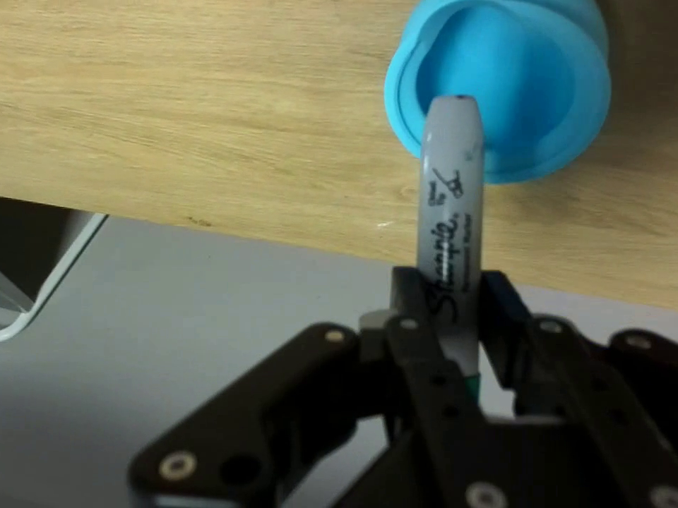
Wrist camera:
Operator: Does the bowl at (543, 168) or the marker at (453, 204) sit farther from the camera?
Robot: bowl
